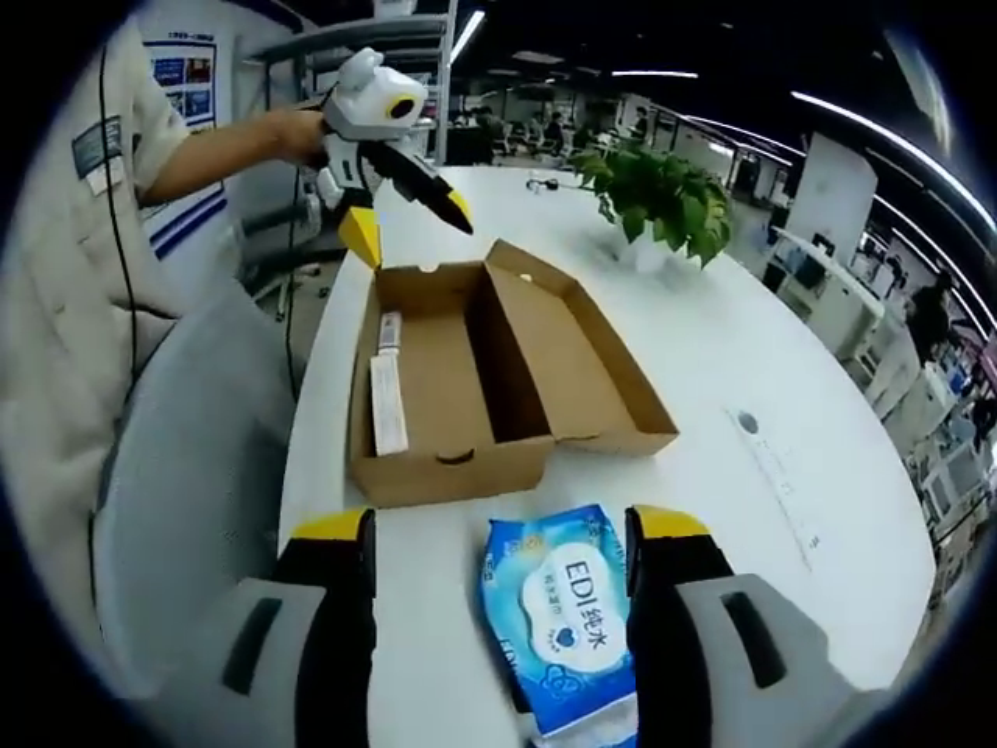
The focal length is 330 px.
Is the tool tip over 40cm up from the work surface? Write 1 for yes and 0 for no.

0

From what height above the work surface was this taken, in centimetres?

around 29.1cm

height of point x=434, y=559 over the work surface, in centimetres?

around 0.0cm

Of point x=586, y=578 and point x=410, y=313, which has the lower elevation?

point x=410, y=313

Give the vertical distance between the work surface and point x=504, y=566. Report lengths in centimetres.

around 3.5cm

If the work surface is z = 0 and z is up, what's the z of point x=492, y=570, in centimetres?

around 3.5cm

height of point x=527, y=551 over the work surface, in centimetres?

around 3.7cm

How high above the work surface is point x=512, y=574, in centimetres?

around 3.6cm

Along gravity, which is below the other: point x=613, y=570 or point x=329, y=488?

point x=329, y=488

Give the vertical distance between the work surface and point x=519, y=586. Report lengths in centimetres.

around 3.7cm

